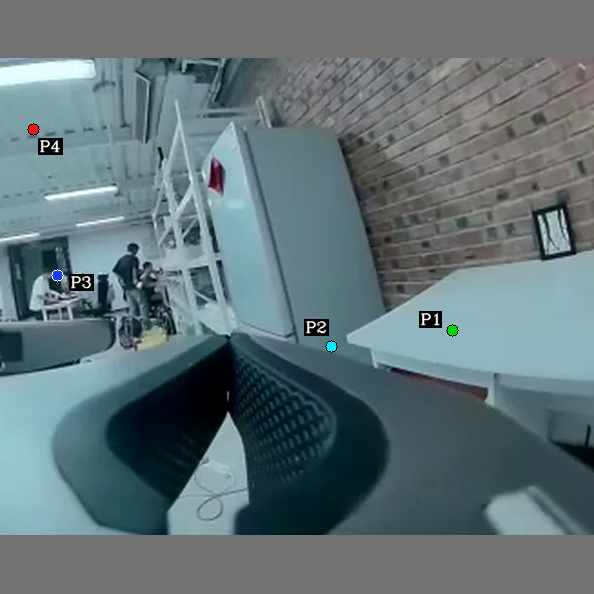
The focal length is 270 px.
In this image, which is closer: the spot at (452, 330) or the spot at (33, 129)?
spot at (452, 330)
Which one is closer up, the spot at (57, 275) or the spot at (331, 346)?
spot at (331, 346)
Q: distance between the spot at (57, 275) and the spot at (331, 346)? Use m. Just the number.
4.92
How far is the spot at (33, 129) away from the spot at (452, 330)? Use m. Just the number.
3.91
